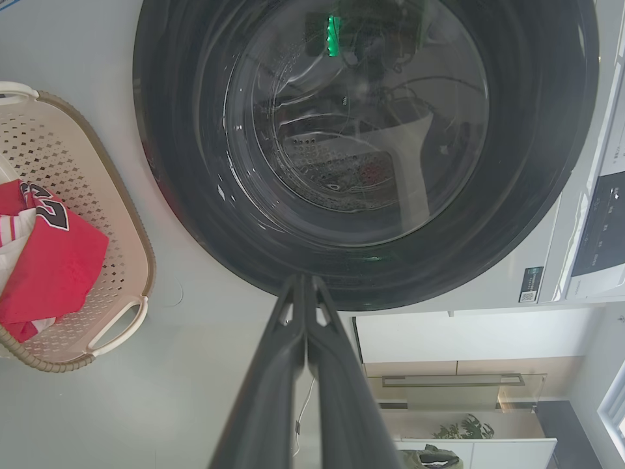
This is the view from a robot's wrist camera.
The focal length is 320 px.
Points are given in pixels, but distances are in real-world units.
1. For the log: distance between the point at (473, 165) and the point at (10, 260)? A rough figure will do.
Approximately 51 centimetres
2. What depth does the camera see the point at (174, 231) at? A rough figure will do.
Approximately 46 centimetres
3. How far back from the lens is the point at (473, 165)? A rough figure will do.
Approximately 39 centimetres
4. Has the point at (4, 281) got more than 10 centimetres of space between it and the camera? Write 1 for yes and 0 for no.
1
